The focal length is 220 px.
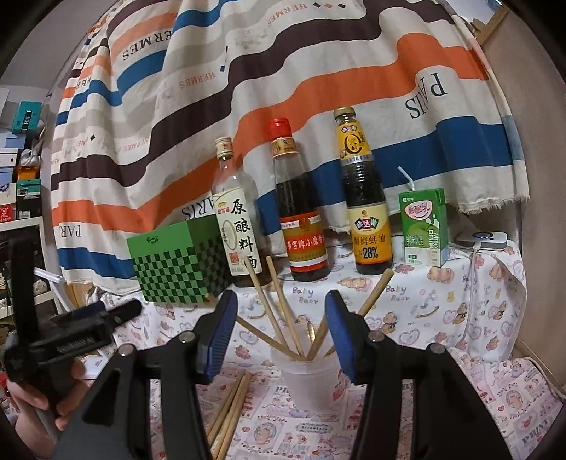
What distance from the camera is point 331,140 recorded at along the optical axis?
29.6cm

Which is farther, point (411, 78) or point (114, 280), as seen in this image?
point (114, 280)

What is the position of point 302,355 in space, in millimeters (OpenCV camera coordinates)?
(25, 141, 235)

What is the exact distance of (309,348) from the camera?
258 millimetres

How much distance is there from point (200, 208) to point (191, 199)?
0.094ft

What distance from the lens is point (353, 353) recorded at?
0.236ft

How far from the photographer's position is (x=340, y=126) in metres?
0.270

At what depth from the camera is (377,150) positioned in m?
0.292

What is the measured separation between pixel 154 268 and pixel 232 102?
1.108ft

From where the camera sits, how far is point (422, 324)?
260mm

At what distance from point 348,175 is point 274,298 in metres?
0.205

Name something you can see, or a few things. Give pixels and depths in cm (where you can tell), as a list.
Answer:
- green milk carton (425, 226): 25.4 cm
- striped cloth (318, 71): 26.4 cm
- cable (475, 250)
- clear plastic cup (307, 380)

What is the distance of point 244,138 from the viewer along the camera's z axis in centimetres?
33.9

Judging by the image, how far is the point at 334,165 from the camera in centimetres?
30.5

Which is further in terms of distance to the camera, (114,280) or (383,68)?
(114,280)

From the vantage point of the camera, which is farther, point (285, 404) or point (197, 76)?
point (197, 76)

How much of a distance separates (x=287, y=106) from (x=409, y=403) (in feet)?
1.598

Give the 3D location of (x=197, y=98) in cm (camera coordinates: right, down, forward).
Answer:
(-17.1, -28.5, 35.0)
